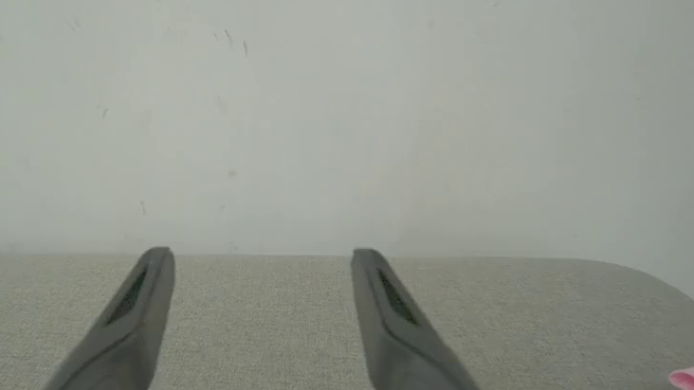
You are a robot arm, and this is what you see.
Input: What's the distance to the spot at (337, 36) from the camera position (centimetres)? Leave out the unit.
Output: 54.7
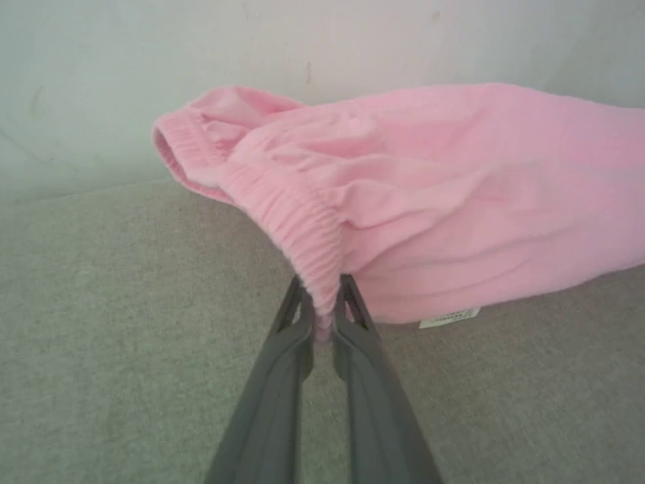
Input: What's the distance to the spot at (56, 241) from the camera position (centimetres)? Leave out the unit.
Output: 18.1
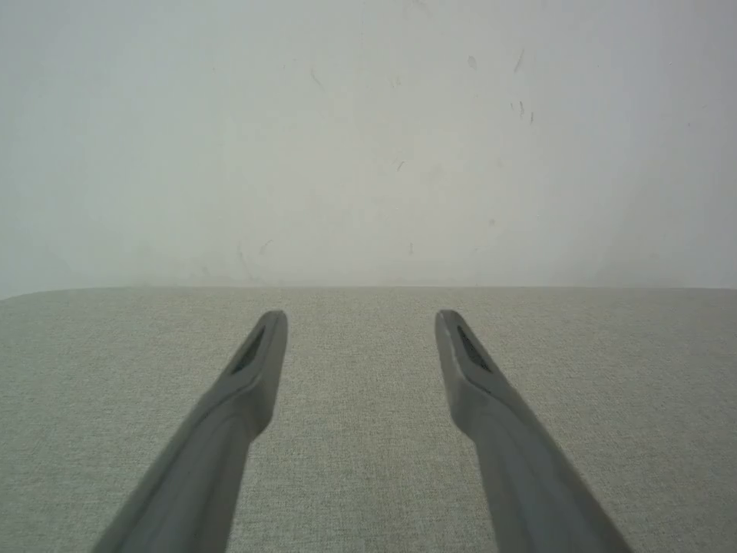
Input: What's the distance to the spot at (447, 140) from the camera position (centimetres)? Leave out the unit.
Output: 53.9
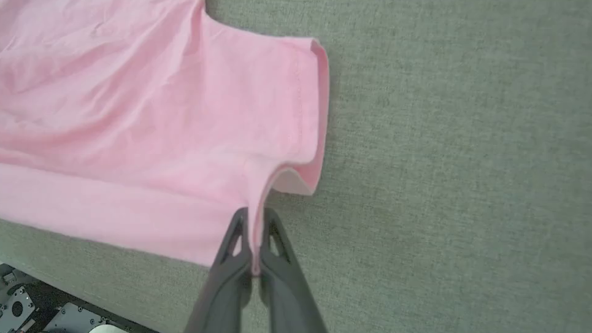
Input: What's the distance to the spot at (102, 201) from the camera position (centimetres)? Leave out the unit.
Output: 17.7
